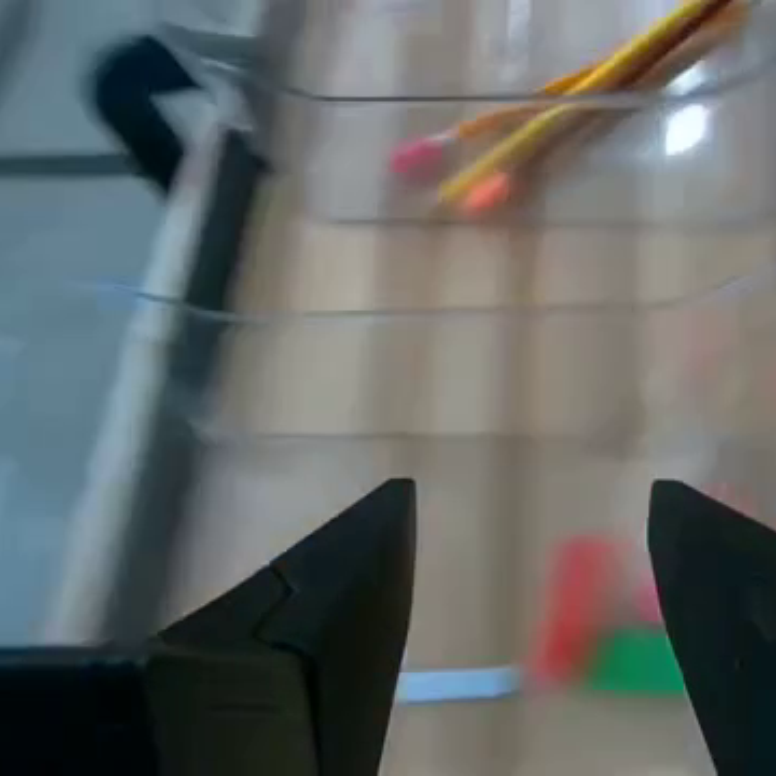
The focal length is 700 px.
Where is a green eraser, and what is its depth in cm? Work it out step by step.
Location: (632, 660)
Edges: (635, 628), (635, 693)
Span in the image = 693 - 628 = 65 px
Physical span: about 2.0 cm
Depth = focal length * physical span / span in the image = 700 * 2.0 / 65 = 21.5 cm
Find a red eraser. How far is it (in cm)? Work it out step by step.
Location: (585, 563)
Edges: (557, 684), (593, 538)
Span in the image = sqrt((593 - 557)^2 + (684 - 538)^2) = 150 px
Physical span: about 5.1 cm
Depth = focal length * physical span / span in the image = 700 * 5.1 / 150 = 23.8 cm
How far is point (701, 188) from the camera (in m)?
0.300
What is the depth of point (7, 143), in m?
1.684
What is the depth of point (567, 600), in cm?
24.3
